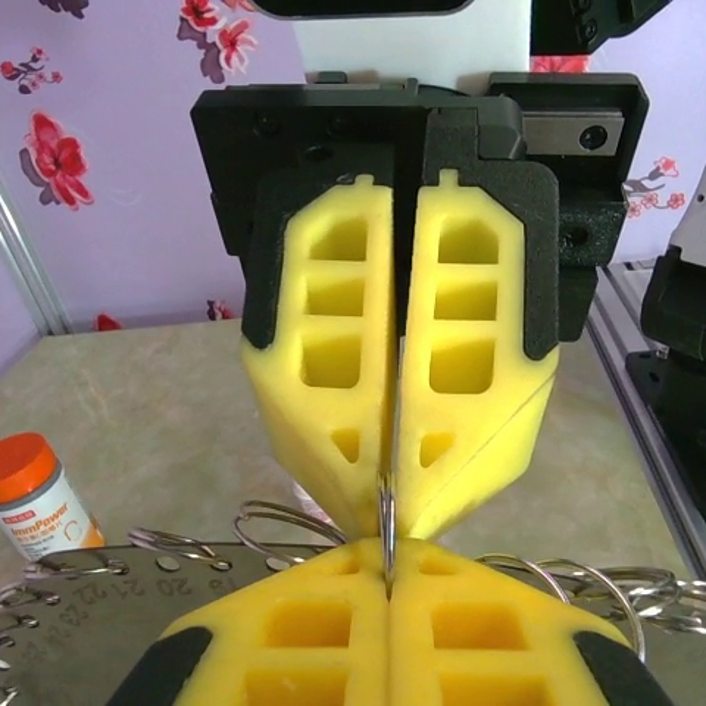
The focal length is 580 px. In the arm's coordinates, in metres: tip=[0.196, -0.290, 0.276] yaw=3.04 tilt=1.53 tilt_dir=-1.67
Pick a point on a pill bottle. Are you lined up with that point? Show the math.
Pill bottle: pixel (18, 478)
Spot straight below the gripper: (389, 533)
Error right in the image ~ -0.275 m
Error up in the image ~ 0.209 m
Image right, in the arm's axes = (cos(yaw), sin(yaw)) = (cos(3.04), sin(3.04)) = (-0.995, 0.101)
Image up, in the arm's axes = (-sin(yaw), cos(yaw)) = (-0.101, -0.995)
Move = error right * image right + error up * image up = -0.275 * (-0.995, 0.101) + 0.209 * (-0.101, -0.995) = (0.253, -0.236) m
Target = tip + move = (0.196, -0.290) + (0.253, -0.236) = (0.449, -0.526) m
Distance to move = sqrt(0.253**2 + (-0.236)**2) = 0.346 m
Lined up (within 0.02 m)? 0.346 >= 0.02, so no
